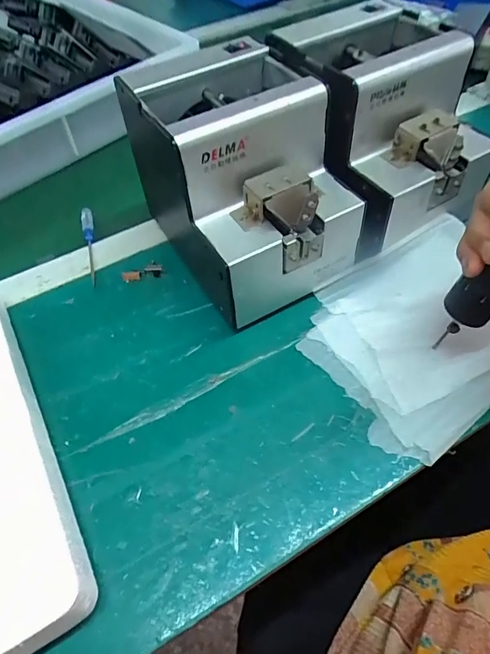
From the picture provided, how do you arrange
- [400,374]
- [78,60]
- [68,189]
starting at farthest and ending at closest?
[68,189]
[78,60]
[400,374]

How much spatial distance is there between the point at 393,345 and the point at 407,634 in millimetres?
198

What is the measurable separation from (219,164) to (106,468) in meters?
0.23

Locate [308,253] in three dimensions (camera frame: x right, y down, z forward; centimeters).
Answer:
(5.0, -5.7, 34.5)

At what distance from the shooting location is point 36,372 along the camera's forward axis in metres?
0.36

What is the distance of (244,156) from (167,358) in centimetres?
16.7

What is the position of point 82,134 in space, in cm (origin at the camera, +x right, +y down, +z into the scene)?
(-19.2, -22.7, 52.2)

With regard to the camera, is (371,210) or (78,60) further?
(78,60)

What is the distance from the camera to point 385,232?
1.256ft

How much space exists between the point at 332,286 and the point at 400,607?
247 mm

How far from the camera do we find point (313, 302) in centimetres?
38.7

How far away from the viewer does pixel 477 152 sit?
1.234ft

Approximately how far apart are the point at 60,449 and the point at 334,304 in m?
0.24

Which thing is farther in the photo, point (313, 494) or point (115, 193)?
point (115, 193)

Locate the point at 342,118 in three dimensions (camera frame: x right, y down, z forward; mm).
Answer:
(75, -160, 338)

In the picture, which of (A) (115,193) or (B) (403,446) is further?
(A) (115,193)

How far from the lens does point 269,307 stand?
0.37 m

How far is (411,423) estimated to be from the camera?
0.32 m

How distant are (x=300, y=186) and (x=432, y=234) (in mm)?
152

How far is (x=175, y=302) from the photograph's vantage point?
15.56 inches

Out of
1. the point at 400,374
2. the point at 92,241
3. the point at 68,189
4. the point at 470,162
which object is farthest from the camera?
the point at 68,189

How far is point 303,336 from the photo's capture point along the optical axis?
364mm

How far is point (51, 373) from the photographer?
1.170 feet
